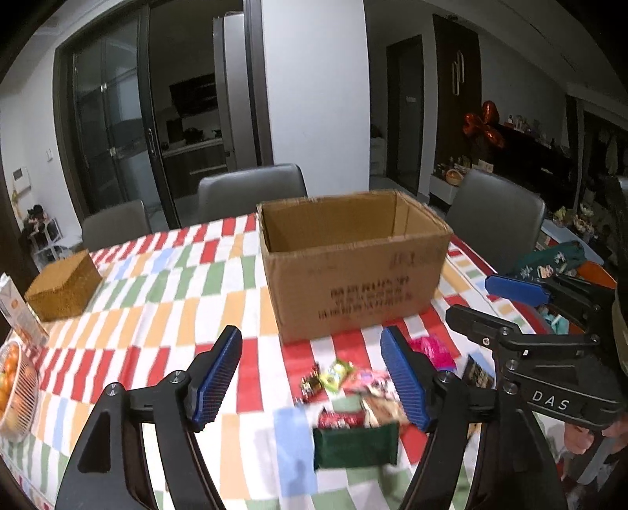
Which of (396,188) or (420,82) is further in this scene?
(396,188)

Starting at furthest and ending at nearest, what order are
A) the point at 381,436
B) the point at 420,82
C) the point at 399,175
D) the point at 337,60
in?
the point at 399,175 → the point at 420,82 → the point at 337,60 → the point at 381,436

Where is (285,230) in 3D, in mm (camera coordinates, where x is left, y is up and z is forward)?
(40, 58, 377)

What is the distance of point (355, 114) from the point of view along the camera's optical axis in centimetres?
120.8

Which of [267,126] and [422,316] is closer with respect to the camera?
[422,316]

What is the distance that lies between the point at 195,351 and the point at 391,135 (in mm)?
3726

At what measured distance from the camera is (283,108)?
1129 mm

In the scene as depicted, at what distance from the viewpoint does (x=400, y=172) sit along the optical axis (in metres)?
3.240

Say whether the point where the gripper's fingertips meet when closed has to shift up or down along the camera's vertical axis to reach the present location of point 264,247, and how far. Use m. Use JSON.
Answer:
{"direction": "up", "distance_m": 0.055}

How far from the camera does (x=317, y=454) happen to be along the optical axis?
0.193m

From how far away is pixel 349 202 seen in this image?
371mm

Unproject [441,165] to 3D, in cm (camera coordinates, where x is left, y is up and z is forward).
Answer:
(-137.5, 106.6, 211.1)

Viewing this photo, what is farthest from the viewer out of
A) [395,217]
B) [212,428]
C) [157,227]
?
[157,227]

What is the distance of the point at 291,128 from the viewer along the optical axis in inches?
47.66

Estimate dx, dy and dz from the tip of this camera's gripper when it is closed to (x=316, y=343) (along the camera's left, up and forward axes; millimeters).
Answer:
(-8, -73, 196)

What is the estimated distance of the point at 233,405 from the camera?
0.828 feet

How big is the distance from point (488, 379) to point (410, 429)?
12.5cm

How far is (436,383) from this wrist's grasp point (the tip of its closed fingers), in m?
0.075

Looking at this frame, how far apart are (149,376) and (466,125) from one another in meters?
3.009

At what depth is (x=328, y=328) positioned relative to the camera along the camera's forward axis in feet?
1.043

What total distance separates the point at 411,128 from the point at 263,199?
2931mm

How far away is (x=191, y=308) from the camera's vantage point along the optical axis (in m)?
0.390

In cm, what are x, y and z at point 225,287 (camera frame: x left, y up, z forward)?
(16.0, -3.9, 43.3)

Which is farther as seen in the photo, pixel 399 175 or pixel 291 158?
pixel 399 175

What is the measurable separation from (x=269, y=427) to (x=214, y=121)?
12.199 ft

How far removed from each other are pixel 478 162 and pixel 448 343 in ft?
9.340

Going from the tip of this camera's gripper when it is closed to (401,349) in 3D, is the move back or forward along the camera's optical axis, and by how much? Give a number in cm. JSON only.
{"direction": "back", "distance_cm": 3.8}
